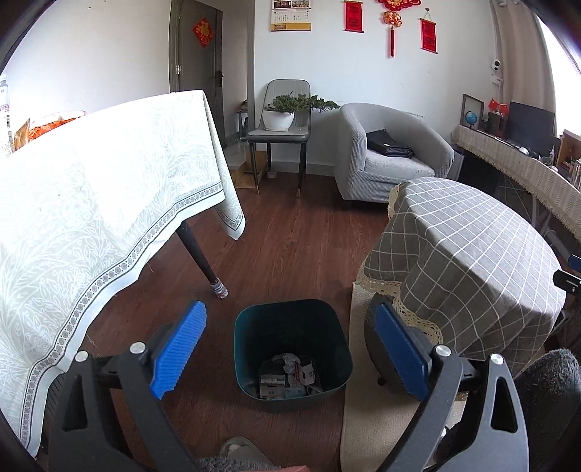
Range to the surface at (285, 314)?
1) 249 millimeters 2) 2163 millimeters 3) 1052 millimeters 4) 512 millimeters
4
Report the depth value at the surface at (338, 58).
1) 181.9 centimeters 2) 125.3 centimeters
2
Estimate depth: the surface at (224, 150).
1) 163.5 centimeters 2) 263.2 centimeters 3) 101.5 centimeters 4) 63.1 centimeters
2
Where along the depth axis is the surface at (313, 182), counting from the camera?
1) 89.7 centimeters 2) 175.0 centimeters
2
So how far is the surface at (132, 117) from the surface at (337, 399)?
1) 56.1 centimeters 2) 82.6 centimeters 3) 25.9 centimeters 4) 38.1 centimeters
2
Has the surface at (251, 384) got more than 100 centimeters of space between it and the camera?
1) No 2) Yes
1
